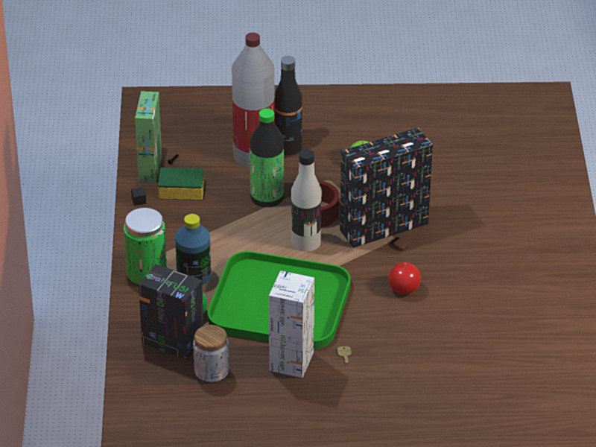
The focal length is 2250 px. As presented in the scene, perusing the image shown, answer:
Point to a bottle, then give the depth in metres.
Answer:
(306,205), 4.490 metres

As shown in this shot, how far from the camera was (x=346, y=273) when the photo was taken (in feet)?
14.744

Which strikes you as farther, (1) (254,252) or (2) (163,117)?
(2) (163,117)

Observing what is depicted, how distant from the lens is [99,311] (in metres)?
5.478

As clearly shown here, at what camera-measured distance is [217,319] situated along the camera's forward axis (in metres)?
4.412

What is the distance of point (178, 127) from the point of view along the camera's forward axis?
487.5 centimetres

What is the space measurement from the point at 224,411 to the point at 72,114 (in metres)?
2.001

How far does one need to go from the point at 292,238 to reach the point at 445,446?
62.8cm

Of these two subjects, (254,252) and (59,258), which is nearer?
(254,252)

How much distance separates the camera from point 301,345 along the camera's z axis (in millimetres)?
4240

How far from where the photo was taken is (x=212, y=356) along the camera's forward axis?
4.236 m

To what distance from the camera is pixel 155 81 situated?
20.255 ft

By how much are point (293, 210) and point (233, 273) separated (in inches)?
6.90

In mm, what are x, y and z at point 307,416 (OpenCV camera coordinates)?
(17, 362, 4218)

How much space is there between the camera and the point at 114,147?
234.44 inches

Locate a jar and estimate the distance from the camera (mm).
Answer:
(144, 242), 4409 mm

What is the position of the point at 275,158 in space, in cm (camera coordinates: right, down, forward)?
(-4.6, -13.3, 459.4)

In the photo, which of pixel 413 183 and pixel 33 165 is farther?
pixel 33 165

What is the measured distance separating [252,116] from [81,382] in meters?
0.948
